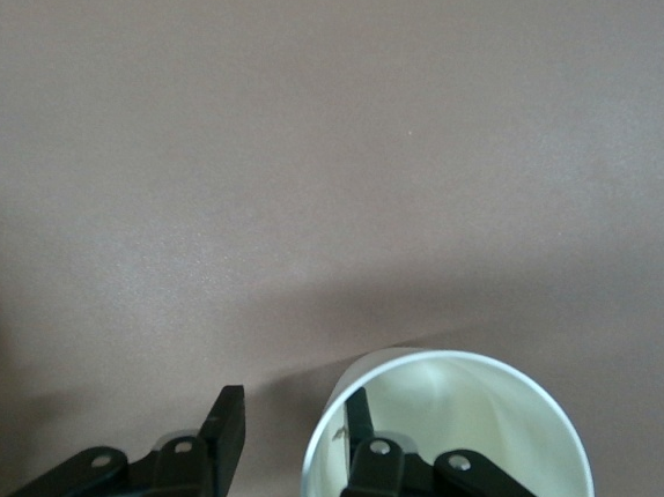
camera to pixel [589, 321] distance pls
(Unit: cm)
20.5 centimeters
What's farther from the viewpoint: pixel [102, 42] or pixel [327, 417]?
pixel [102, 42]
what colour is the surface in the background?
It's a greyish brown.
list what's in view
White cup-like container, black gripper fingers, plain surface
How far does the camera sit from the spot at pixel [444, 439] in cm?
19.3 centimeters
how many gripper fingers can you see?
Two gripper fingers are visible.
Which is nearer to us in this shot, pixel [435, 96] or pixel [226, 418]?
pixel [226, 418]
